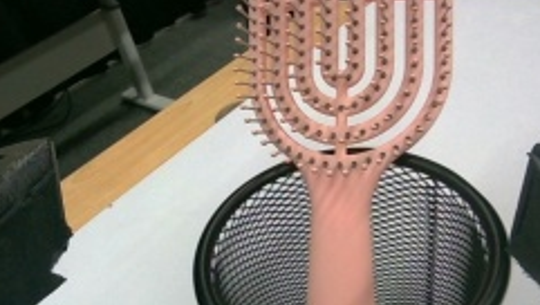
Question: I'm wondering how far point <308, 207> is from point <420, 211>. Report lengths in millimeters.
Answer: roughly 41 millimeters

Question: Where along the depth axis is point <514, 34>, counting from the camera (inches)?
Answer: Looks like 16.7 inches.

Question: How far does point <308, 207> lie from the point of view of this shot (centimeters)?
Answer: Close to 18.5 centimeters.

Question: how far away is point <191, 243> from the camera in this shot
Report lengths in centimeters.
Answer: Estimated at 30.0 centimeters.

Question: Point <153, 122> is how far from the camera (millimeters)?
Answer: About 478 millimeters.

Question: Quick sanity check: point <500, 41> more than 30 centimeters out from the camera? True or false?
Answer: True.

